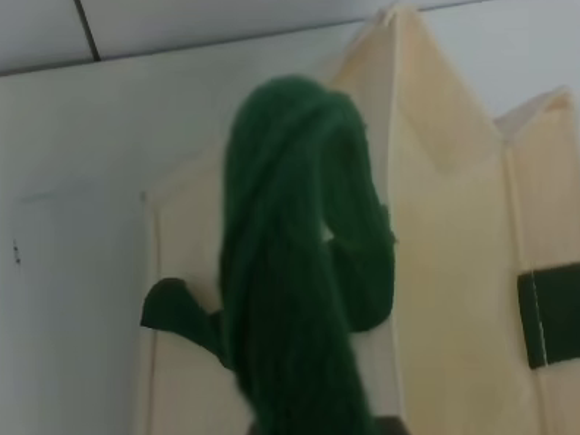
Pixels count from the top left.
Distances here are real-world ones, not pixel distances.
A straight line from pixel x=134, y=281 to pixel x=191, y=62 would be 12.2 cm long.
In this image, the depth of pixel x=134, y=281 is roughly 44.0 cm.
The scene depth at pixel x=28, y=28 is 44.2 cm.
